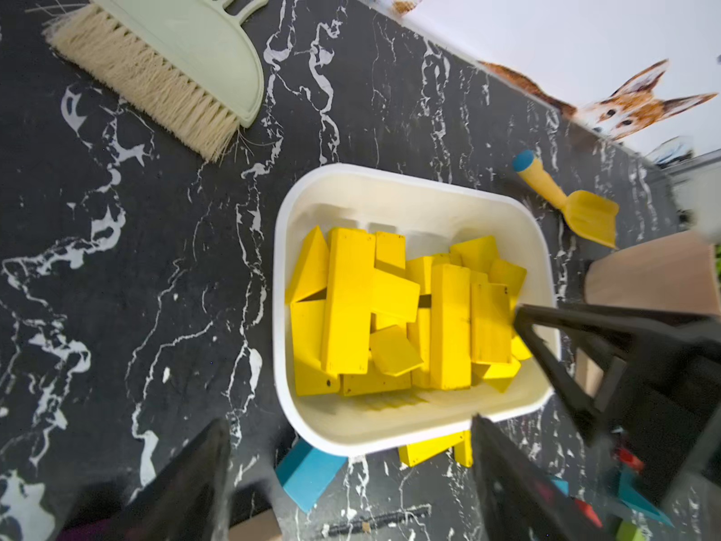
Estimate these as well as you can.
(1) A curtain is lowered over the photo from its top edge. Which of the yellow building block at pixel <351, 254> or the teal block at pixel <306, 470> gets covered first?
Solution: The yellow building block
(2) If the picture were mirrored top-to-bottom, would the yellow building block at pixel <351, 254> then sit nearer the top edge than the teal block at pixel <306, 470>?
Solution: No
